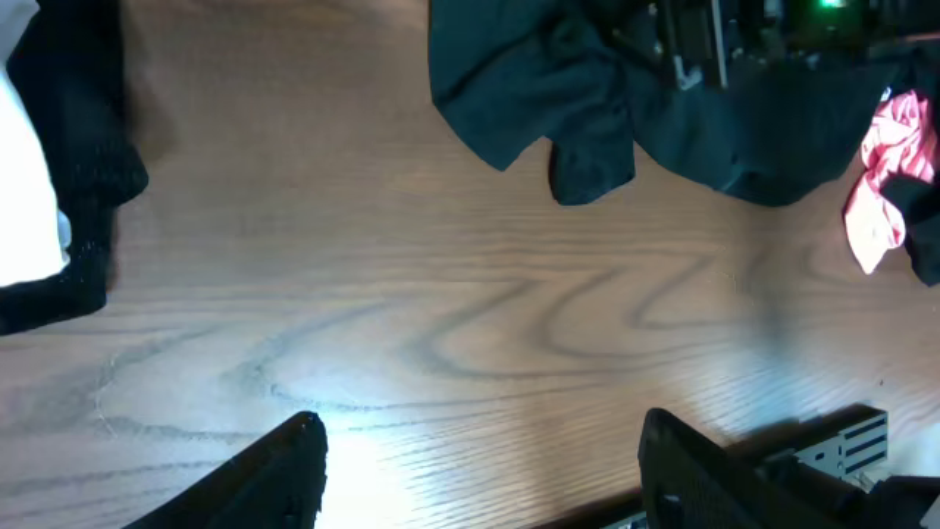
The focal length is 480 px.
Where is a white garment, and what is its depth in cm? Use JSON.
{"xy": [34, 257], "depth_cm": 18.4}
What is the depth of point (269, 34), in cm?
28.4
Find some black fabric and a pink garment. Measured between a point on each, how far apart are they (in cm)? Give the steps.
Black fabric: pixel (536, 74), depth ≈ 34.3 cm
Pink garment: pixel (899, 144), depth ≈ 51.7 cm
Difference in the image plane ≈ 42.1 cm
Depth difference = 51.7 - 34.3 = 17.4 cm
Total distance = √(difference in the image plane² + depth difference²) = √(42.1² + 17.4²) = 45.6 cm
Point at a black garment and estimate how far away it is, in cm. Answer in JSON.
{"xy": [66, 60], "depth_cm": 19.5}
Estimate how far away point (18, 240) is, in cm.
17.8
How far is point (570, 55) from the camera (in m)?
0.349
